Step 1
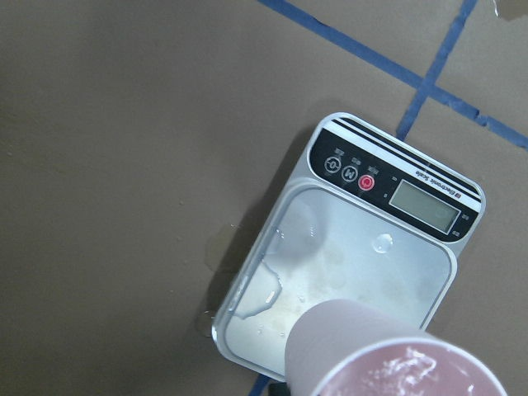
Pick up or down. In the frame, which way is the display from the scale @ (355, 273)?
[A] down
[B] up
B
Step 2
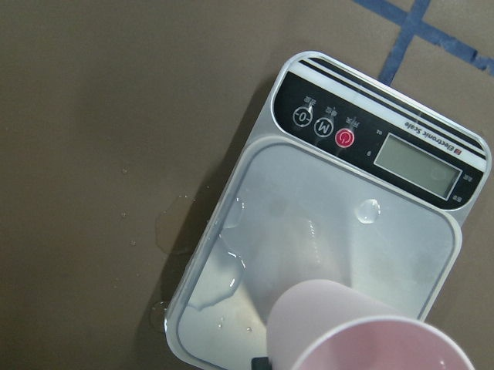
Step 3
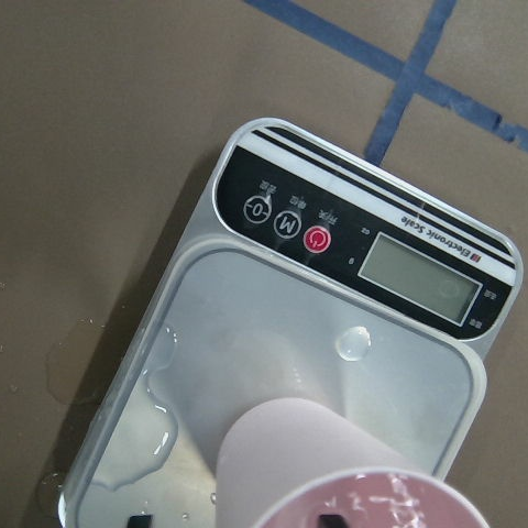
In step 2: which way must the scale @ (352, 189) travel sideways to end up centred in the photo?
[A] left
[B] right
A
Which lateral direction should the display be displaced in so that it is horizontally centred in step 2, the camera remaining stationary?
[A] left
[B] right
A
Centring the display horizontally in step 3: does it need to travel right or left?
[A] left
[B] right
A
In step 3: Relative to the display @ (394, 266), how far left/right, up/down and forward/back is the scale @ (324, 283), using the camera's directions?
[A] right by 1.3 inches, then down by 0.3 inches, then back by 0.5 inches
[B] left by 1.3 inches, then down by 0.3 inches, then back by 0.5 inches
B
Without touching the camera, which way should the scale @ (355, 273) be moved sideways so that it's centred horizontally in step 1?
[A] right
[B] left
B
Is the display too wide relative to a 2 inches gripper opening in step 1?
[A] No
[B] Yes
A
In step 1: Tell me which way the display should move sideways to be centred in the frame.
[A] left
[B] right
A
